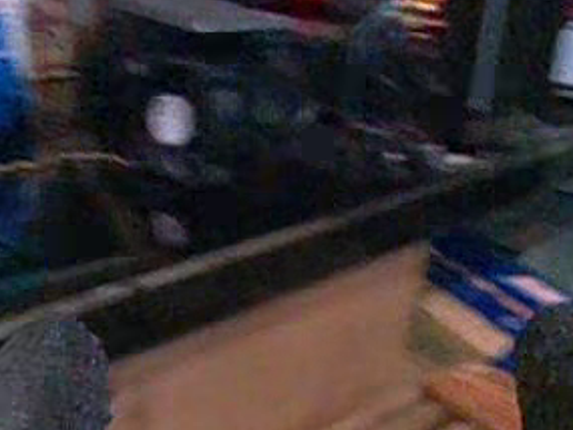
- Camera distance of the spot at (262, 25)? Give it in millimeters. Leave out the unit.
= 932
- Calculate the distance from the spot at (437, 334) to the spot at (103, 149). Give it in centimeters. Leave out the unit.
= 47.2
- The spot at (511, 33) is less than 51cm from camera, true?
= No
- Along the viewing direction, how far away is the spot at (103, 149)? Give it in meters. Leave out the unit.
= 0.897
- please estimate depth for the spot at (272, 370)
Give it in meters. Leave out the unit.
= 0.797
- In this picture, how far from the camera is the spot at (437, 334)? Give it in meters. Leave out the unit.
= 1.038
